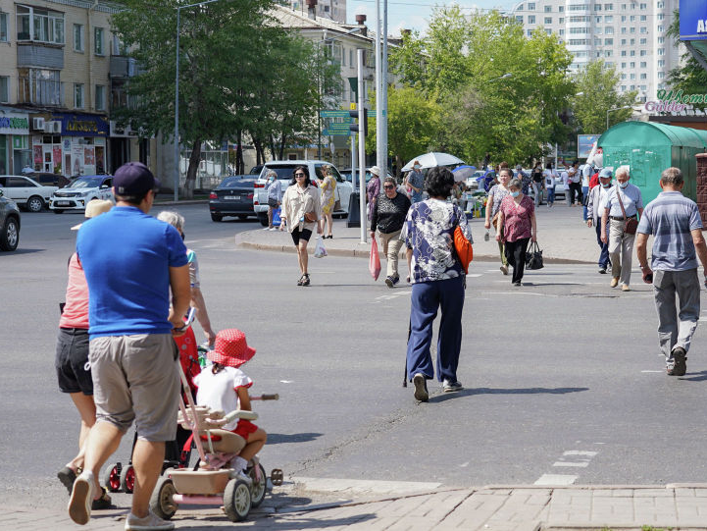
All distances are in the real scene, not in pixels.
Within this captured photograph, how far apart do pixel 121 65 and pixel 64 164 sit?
27.2 ft

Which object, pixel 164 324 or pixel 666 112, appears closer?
pixel 164 324

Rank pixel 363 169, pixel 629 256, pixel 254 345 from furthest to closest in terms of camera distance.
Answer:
1. pixel 363 169
2. pixel 629 256
3. pixel 254 345

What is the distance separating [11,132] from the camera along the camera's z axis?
59487 millimetres

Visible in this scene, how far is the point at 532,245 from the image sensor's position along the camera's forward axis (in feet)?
60.3

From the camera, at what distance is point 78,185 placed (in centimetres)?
4923

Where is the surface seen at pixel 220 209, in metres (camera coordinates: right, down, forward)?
(-4.20, -1.76, 39.88)

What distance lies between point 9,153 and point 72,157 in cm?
558

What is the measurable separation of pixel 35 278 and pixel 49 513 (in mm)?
14092

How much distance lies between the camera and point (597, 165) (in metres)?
38.3

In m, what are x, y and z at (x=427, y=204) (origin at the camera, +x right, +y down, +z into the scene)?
(0.55, -0.46, 9.51)

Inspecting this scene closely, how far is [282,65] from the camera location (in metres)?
68.4

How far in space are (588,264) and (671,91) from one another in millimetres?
46824

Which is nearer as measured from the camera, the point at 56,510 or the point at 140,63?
the point at 56,510

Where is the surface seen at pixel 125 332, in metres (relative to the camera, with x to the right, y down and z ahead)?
(-0.97, 0.28, 5.39)

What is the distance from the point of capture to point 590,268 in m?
21.4

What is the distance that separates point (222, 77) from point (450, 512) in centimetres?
6086

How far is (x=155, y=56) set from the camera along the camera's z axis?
2562 inches

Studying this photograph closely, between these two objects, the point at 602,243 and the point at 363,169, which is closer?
the point at 602,243

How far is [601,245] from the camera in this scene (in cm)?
1920

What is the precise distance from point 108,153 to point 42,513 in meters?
65.6

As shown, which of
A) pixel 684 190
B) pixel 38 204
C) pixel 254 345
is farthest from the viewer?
pixel 38 204

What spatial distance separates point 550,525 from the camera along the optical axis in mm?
5218
